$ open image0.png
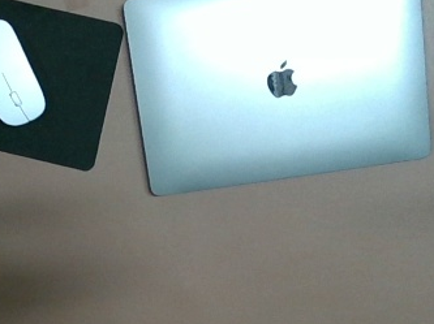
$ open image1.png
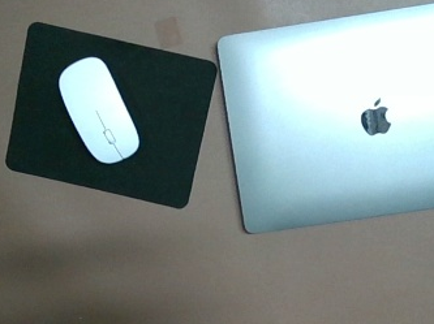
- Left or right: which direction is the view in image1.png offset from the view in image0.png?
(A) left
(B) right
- (A)
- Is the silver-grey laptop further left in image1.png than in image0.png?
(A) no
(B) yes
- (A)
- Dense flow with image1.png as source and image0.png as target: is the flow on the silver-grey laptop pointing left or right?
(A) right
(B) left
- (B)
